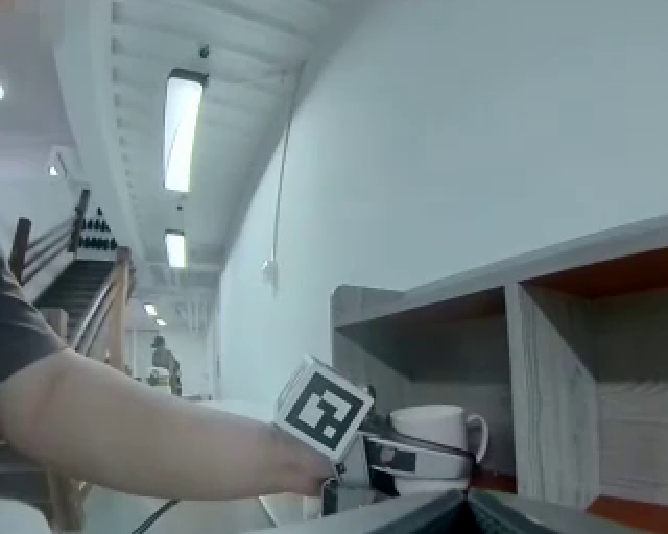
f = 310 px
<question>Depth of the grey wooden shelf located at (554, 395) from the viewer?</question>
<answer>Approx. 18 cm.</answer>
<question>i need the depth for the white cup located at (437, 432)</question>
<answer>Approx. 28 cm.</answer>
<question>Find the distance between the point at (289, 147) and the camera.</question>
<answer>Approx. 166 cm.</answer>
